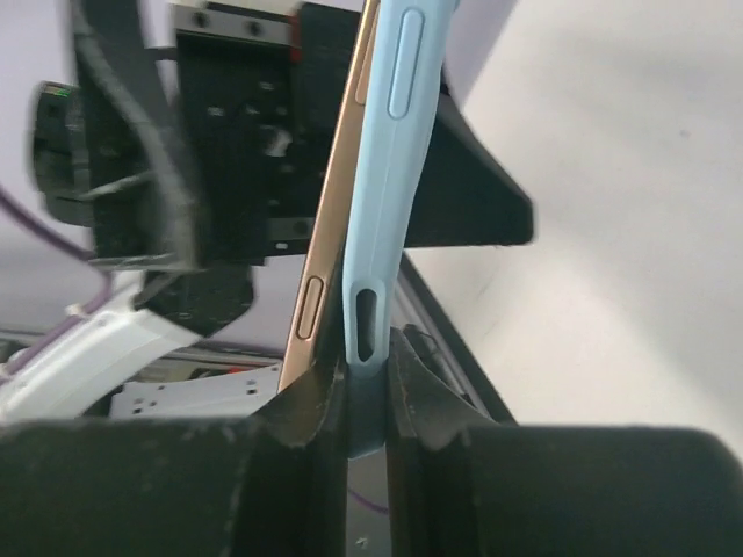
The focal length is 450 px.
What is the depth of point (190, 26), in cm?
16.2
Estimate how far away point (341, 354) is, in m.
0.117
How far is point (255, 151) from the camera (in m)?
0.175
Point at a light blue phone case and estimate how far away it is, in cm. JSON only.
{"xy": [411, 26], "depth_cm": 8.3}
